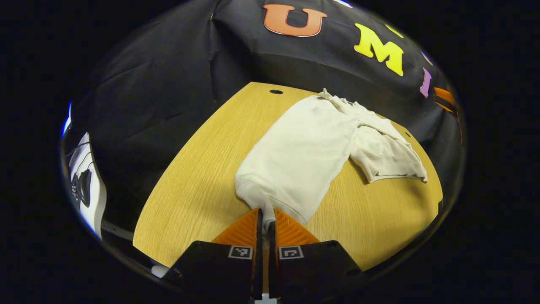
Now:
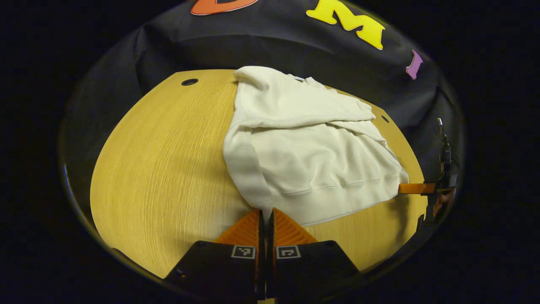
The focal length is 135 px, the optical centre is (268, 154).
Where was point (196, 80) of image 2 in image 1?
[281, 92]
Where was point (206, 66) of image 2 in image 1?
[282, 82]
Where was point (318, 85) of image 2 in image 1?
[361, 108]
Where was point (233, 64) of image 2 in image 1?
[306, 86]
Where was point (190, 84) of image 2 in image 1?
[277, 93]
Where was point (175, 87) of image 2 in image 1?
[268, 92]
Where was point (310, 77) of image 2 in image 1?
[356, 102]
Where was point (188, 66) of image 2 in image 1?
[263, 78]
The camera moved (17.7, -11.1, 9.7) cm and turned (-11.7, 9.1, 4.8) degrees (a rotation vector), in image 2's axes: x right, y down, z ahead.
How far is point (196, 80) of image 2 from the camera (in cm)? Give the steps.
Same point in image 1: (281, 92)
Lens distortion: too large to triangulate
Depth ≈ 30.4 cm
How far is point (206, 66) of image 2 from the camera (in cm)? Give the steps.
Same point in image 1: (282, 82)
Lens distortion: too large to triangulate
Depth ≈ 37.1 cm
